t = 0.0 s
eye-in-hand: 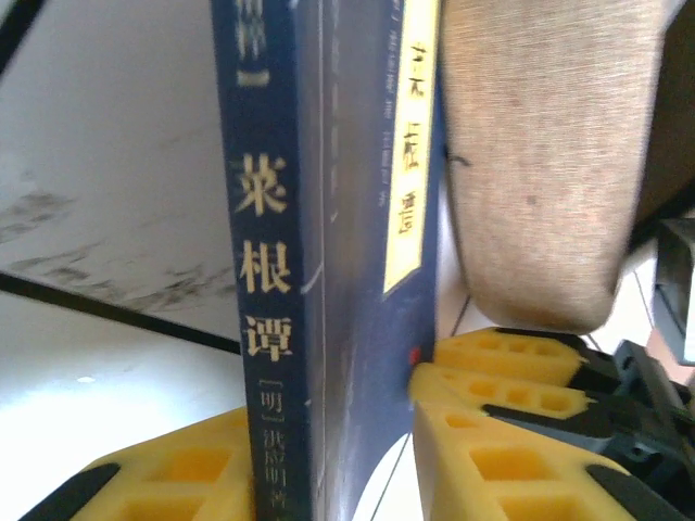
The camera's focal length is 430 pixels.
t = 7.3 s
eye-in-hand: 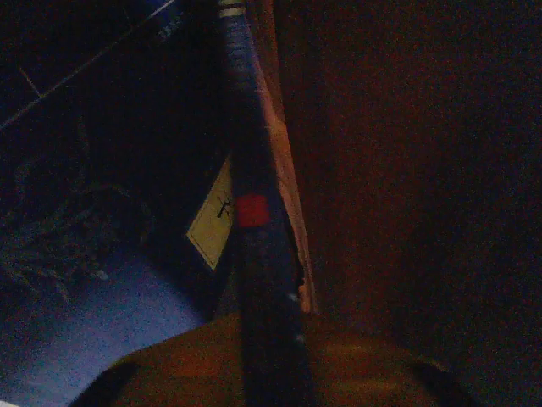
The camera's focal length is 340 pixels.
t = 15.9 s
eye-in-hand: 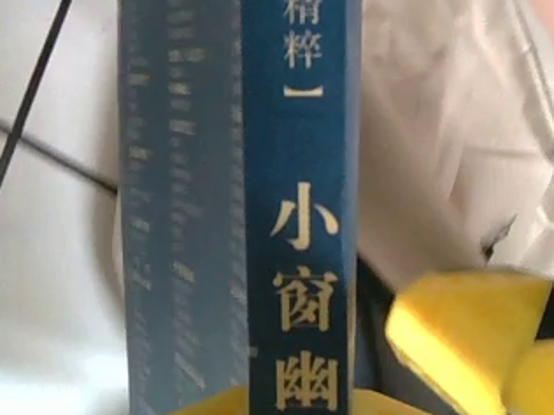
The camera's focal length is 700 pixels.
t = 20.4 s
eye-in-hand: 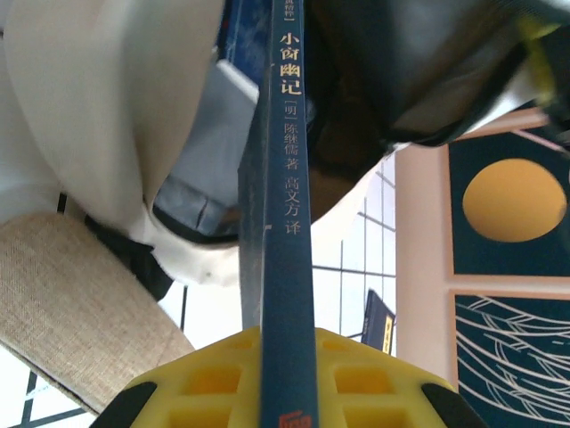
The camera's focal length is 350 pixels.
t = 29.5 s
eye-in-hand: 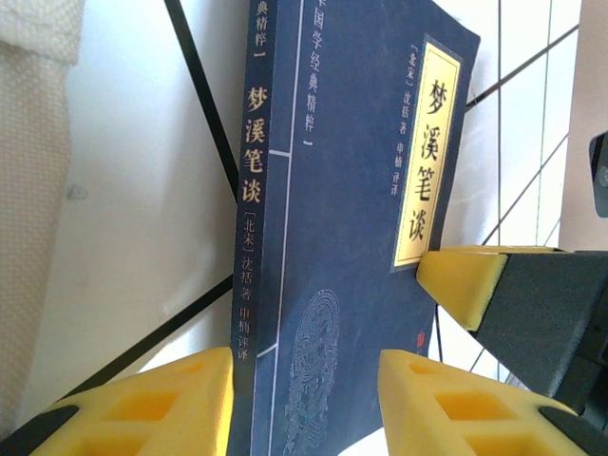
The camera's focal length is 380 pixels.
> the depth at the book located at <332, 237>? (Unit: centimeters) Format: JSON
{"value_cm": 11.8}
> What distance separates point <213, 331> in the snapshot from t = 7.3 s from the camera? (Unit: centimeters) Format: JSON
{"value_cm": 7.8}
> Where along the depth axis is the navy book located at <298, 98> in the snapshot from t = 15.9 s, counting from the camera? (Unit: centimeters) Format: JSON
{"value_cm": 5.2}
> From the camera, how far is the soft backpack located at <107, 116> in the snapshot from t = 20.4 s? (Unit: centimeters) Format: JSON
{"value_cm": 17.7}
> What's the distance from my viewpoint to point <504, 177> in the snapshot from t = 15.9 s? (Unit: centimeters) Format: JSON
{"value_cm": 45.8}
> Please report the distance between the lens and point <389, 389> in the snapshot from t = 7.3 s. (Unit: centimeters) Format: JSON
{"value_cm": 5.9}
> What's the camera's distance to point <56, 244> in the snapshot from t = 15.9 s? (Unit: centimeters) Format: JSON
{"value_cm": 24.8}
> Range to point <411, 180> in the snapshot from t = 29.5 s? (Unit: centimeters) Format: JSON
{"value_cm": 15.4}
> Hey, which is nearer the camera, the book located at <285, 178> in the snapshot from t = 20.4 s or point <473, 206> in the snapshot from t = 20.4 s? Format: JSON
{"value": "book located at <285, 178> in the snapshot from t = 20.4 s"}
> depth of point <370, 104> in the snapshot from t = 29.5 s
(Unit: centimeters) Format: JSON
{"value_cm": 12.1}
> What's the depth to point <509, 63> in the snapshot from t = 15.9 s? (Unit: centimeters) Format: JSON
{"value_cm": 48.6}
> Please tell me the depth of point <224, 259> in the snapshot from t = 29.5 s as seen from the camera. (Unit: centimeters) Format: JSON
{"value_cm": 10.8}
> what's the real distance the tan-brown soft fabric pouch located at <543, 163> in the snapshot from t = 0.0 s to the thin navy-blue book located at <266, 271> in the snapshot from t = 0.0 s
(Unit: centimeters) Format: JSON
{"value_cm": 12.8}
